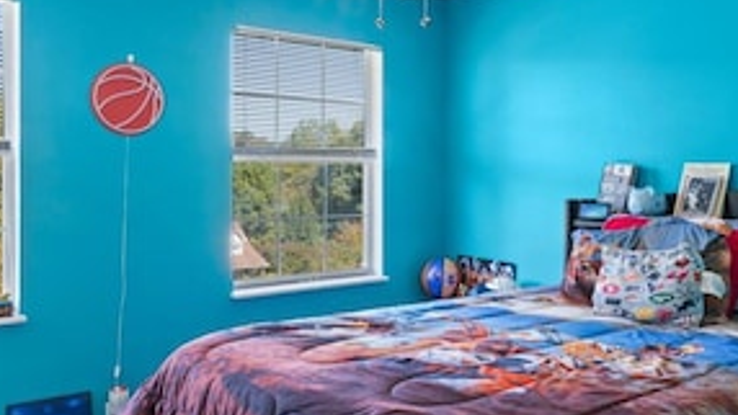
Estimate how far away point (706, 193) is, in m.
3.457
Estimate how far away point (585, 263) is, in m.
3.160
